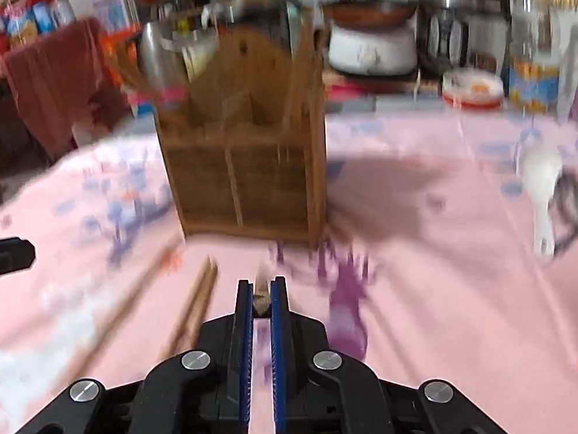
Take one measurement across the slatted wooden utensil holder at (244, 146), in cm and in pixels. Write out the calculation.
Real size ~ 19.8 cm
Edges: (237, 28), (243, 236)
Size in pixels = sqrt((243 - 237)**2 + (236 - 28)**2) = 208 px
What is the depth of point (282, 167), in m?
0.30
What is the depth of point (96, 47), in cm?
184.0
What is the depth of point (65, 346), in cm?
24.8
